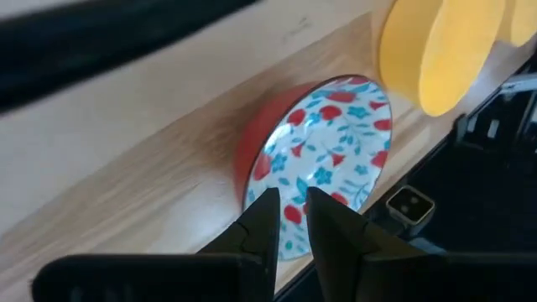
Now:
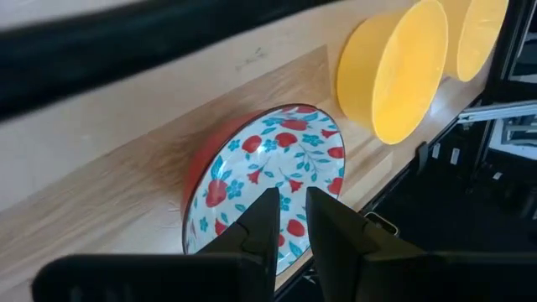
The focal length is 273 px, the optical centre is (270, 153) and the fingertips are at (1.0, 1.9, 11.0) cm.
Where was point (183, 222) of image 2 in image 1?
[241, 194]
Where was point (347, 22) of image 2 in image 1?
out of view
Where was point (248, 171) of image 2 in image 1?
[292, 145]
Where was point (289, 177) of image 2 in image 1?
[331, 150]
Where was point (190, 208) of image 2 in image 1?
[248, 182]
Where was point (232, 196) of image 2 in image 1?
[275, 170]
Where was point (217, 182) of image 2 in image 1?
[264, 157]
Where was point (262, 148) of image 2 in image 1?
[305, 121]
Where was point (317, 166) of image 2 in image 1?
[361, 139]
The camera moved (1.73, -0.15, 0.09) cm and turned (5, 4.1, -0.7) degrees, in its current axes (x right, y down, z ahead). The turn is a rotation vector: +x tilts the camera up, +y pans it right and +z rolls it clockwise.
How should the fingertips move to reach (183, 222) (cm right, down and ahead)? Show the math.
In image 1: (241, 194)
Lens distortion: small
With the camera's turn undone = (241, 194) rotated by (-5, -4.1, 0.7) degrees = (220, 219)
Shift in x = 220 - 183 = 37 px
Pixels from centre = 220 - 270 = -50 px
Depth = (focal length · move right - pixels from centre · move ahead) / shift = (273 · 1.73 - (-50) · 0.09) / 37 = (472.29 - (-4.5)) / 37 = 476.79 / 37 = 12.9 cm
Right of the camera = (x - centre x) · depth / focal length = (183 - 270) · 12.9 / 273 = -4.1 cm
Down from the camera = (y - centre y) · depth / focal length = (222 - 153) · 12.9 / 273 = 3.3 cm
Offset = (right, down, depth) - fingertips = (-4.1, 3.3, 12.9) - (1.0, 1.9, 11.0) = (-5.1, 1.4, 1.9) cm
Would closing now pinch that exact spot? no
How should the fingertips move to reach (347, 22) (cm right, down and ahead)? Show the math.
In image 1: out of view, so can't triangulate
Depth ≈ 22.6 cm
Right of the camera ≈ 6.5 cm
Down from the camera ≈ -11.0 cm
Offset = (right, down, depth) - fingertips = (6.5, -11.0, 22.6) - (1.0, 1.9, 11.0) = (5.5, -12.9, 11.6) cm
Would closing now pinch that exact spot? no
